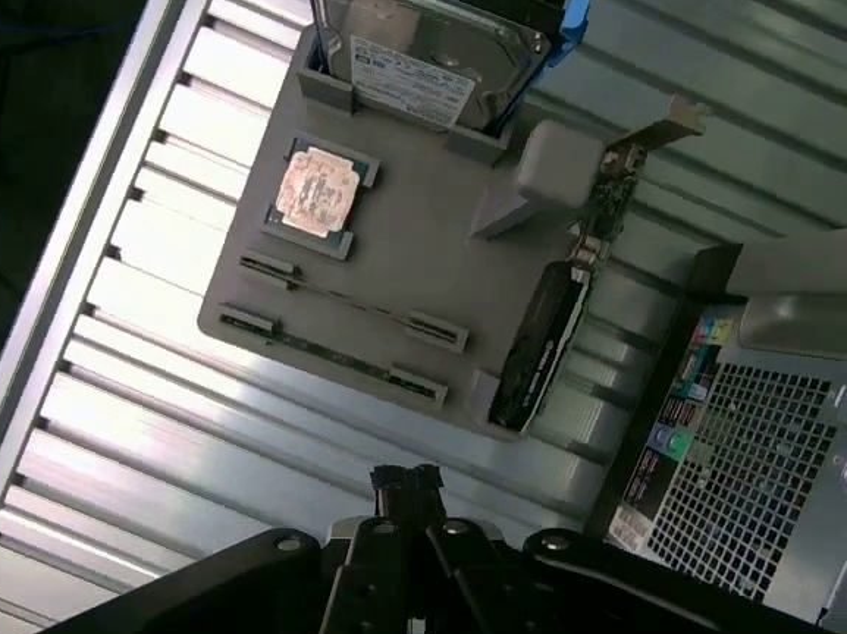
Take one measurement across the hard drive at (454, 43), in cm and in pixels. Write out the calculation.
Actual size: about 10.5 cm
Opposite edges: (312, 4), (545, 68)
Apparent size = sqrt((545 - 312)^2 + (68 - 4)^2) = 242 px
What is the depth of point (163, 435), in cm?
36.8
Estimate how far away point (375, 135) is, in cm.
35.8
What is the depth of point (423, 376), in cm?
35.9
